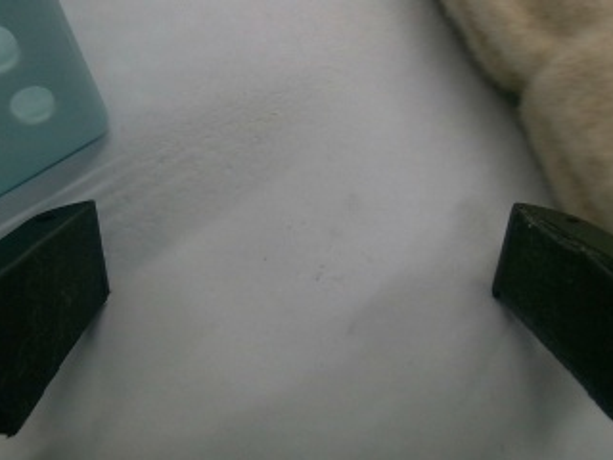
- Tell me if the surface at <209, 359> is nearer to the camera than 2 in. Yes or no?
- no
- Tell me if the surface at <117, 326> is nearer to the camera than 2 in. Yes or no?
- no
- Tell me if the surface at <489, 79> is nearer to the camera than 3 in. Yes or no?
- no
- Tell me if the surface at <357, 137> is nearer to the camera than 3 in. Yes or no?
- no
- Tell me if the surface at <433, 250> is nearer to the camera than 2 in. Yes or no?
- no
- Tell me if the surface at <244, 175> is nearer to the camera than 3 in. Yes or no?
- no
